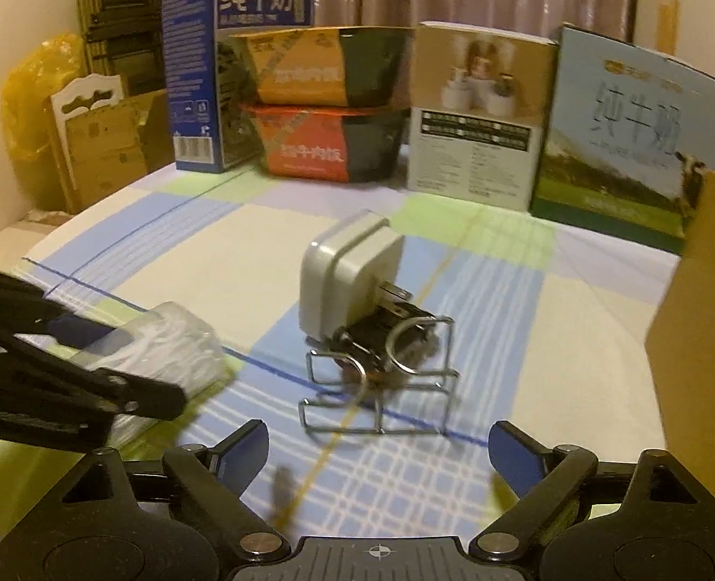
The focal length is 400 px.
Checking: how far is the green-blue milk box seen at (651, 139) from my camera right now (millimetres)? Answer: 293
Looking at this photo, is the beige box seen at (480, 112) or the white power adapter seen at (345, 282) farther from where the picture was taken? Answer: beige box
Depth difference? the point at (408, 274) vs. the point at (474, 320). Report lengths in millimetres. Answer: 43
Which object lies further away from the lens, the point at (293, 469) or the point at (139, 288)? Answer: point at (139, 288)
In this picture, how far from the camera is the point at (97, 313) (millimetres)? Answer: 257
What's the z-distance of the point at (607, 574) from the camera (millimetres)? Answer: 40
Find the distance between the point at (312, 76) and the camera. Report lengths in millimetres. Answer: 368
